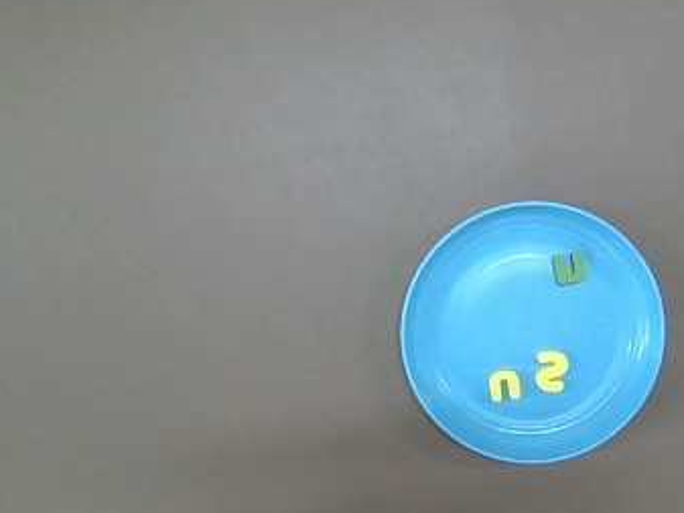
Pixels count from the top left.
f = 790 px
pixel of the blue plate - (x=469, y=286)
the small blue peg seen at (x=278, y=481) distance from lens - No small blue peg in this image.
